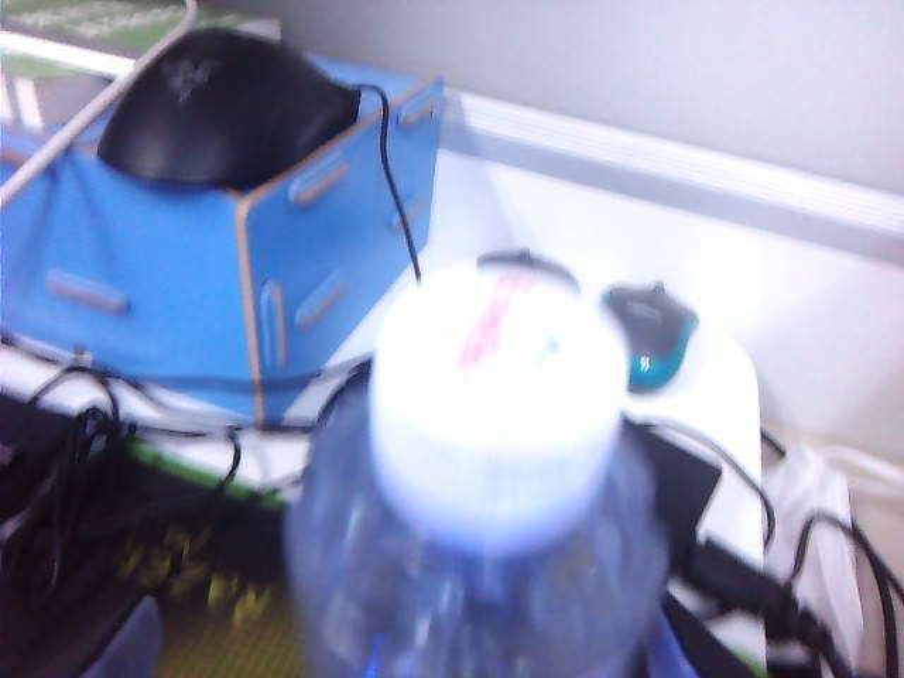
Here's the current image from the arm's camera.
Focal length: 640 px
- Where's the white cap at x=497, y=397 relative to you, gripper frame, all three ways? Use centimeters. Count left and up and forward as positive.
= -1.3, +3.7, -0.2
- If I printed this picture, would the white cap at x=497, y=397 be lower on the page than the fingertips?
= no
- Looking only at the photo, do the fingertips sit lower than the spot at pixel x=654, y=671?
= no
